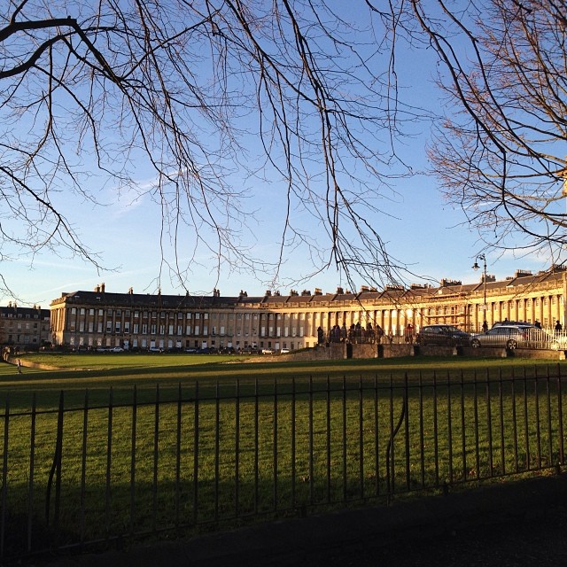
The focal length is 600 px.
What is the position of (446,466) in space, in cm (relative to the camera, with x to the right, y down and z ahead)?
(219, 245, 800)

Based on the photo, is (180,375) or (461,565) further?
(180,375)

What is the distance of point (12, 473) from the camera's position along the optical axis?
337 inches

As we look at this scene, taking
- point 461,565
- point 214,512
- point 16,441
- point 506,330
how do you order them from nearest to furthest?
point 461,565, point 214,512, point 16,441, point 506,330

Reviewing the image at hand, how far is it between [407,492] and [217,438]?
2.13 meters

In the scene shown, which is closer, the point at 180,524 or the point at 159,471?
the point at 180,524

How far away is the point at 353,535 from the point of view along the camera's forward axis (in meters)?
5.27

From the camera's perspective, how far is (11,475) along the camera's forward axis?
8406 mm

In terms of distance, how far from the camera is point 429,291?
5.32 m

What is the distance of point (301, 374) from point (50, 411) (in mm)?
19579

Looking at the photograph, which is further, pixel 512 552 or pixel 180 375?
pixel 180 375

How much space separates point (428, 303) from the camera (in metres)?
6.62

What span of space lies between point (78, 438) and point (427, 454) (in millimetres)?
6303

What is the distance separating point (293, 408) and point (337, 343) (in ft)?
130

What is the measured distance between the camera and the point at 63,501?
6926 millimetres

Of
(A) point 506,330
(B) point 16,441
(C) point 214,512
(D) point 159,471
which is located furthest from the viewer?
(A) point 506,330

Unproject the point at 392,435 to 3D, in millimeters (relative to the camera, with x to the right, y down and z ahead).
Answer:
(1086, 1520, 5969)

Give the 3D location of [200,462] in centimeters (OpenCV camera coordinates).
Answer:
(-122, 264, 881)

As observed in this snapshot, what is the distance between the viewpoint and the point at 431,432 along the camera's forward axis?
10781 mm

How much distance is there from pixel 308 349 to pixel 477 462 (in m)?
42.4

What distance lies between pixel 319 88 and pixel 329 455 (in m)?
3.37

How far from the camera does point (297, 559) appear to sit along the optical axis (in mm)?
4992

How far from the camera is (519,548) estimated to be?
214 inches
